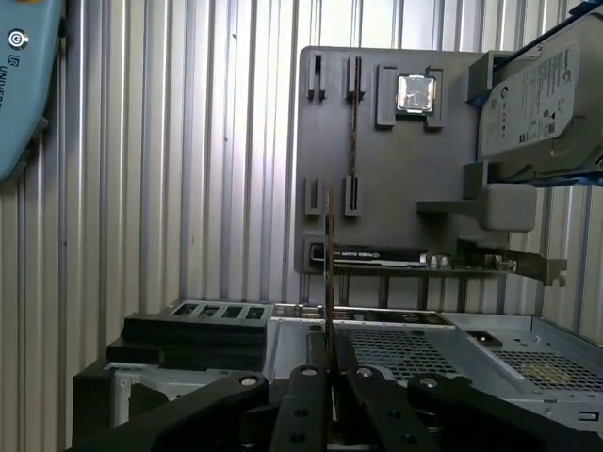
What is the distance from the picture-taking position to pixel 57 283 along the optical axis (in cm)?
36.0

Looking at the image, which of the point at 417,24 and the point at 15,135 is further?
the point at 417,24

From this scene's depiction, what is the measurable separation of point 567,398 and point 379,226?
19.5 centimetres

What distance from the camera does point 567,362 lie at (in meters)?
0.289

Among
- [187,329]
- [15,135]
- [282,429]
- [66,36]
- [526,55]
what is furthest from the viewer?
[66,36]

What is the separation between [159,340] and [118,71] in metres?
0.266

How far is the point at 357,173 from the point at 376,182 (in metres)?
0.020

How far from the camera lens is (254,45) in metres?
0.350

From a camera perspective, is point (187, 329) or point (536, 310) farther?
point (536, 310)

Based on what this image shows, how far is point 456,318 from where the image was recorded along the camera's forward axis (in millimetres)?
361

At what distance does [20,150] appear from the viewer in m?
0.320

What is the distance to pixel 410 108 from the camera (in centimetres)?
33.9

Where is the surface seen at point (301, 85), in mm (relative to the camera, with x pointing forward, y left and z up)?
(349, 0, 136)

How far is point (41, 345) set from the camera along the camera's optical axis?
0.363m

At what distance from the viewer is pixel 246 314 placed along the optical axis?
31.7cm

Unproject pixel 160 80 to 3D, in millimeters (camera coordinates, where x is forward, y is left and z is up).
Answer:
(350, 134, 141)

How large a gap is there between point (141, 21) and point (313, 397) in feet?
1.246

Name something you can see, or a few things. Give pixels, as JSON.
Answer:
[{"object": "ram", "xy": [328, 272]}]
